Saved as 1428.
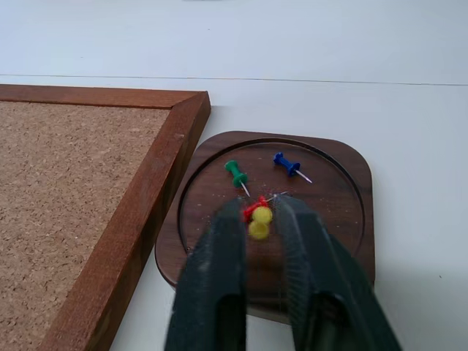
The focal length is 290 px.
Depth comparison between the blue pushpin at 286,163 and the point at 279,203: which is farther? blue pushpin at 286,163
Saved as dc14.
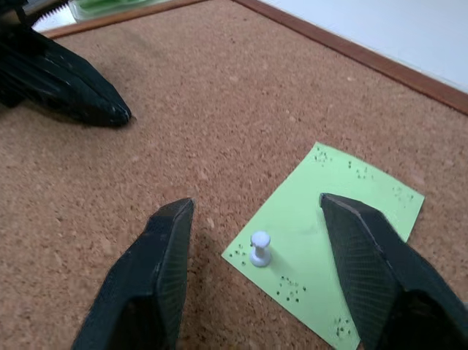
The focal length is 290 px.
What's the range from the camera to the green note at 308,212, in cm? 11.9
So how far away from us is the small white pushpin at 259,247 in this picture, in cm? 9.6
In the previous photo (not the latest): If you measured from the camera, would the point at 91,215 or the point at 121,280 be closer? point at 121,280
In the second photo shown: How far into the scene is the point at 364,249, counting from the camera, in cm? 7.8
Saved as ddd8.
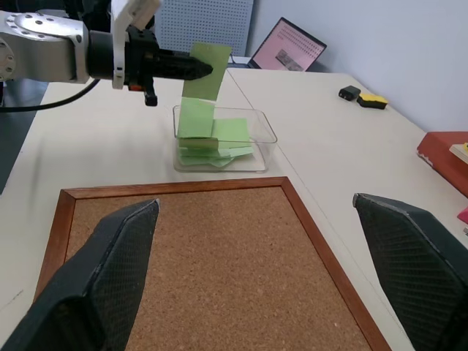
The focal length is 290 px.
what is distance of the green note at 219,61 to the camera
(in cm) 35.9
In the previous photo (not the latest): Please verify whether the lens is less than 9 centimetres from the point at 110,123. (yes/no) No
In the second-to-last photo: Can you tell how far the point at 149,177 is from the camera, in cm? 13.3
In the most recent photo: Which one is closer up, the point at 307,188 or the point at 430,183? point at 307,188
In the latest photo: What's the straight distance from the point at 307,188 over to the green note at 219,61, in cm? 21.6
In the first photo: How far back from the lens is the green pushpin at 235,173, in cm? 14.1
